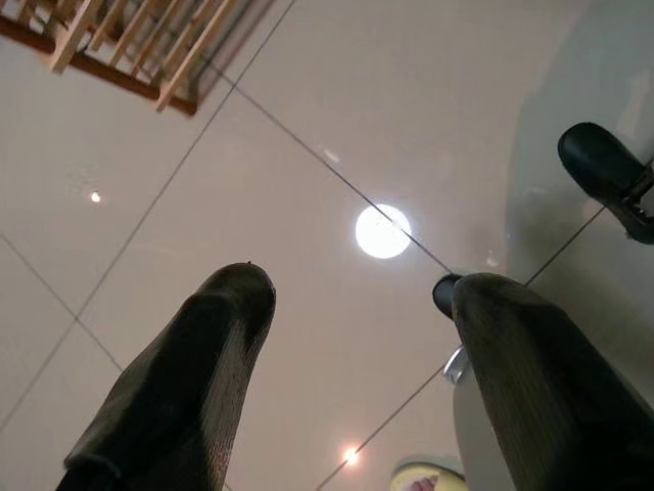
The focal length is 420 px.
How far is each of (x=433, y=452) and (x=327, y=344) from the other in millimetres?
240

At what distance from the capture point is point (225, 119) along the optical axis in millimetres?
761

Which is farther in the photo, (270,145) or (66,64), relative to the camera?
(270,145)

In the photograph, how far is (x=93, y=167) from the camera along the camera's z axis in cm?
86.2

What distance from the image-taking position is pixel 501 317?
0.255 feet

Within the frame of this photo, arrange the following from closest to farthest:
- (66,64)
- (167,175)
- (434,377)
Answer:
(66,64) < (434,377) < (167,175)

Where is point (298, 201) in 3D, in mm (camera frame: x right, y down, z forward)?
(-56, -84, 736)

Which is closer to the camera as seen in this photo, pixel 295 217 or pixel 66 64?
pixel 66 64

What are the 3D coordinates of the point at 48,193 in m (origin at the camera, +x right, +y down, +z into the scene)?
(-0.617, -0.121, 0.903)

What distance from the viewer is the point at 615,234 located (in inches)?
22.54

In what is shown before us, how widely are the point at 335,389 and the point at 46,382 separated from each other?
72.5 centimetres

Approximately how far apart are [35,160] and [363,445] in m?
0.900

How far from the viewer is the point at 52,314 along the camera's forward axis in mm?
940

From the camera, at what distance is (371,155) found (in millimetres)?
690

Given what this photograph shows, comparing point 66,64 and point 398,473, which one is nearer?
point 66,64

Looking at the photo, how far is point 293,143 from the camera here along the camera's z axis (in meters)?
0.728

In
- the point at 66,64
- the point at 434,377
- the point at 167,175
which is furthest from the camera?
the point at 167,175

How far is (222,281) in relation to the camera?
85mm

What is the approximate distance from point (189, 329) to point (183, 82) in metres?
0.792

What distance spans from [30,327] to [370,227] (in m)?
0.845

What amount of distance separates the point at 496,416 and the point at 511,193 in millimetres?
615

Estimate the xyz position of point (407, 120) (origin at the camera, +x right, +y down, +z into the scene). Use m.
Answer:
(0.123, -0.207, 0.666)

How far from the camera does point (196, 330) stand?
6.8 cm
